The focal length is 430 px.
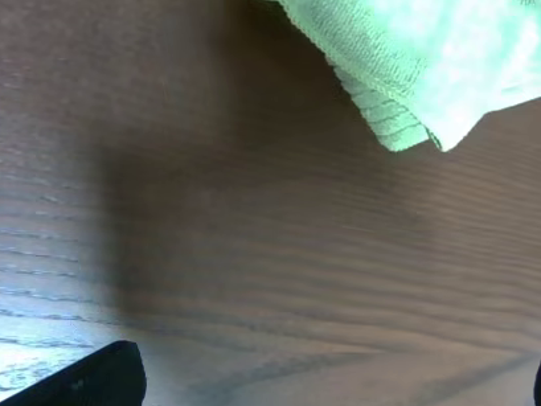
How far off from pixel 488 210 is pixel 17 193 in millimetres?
226

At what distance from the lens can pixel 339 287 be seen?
8.08 inches

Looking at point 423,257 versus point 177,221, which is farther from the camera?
point 423,257

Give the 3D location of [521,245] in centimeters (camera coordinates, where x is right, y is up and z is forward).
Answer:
(15.2, -2.5, 23.9)

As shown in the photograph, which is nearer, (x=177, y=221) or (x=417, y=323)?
(x=177, y=221)

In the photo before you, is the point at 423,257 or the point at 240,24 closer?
the point at 240,24

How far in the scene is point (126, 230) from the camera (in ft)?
0.59

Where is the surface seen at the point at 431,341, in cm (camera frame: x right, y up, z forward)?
(8.7, -7.5, 21.9)

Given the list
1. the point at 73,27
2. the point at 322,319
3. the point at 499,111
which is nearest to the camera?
the point at 73,27

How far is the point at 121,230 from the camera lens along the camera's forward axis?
180 mm

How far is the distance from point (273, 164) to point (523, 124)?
161 millimetres

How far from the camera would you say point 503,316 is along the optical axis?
23.3 centimetres

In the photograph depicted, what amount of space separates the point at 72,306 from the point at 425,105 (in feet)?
0.56

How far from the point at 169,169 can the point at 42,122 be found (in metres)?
0.05

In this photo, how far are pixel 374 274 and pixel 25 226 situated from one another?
149 millimetres

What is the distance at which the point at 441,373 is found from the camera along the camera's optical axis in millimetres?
220

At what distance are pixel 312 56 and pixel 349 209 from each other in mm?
76

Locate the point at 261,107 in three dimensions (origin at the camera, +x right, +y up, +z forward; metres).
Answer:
(-0.003, 0.043, 0.197)

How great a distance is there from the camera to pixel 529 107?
0.24m

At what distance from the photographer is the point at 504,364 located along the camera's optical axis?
0.23 m

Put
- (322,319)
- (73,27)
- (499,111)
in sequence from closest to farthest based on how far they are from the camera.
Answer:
(73,27) → (322,319) → (499,111)

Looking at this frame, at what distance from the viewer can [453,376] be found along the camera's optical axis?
8.76 inches

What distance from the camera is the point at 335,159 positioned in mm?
207
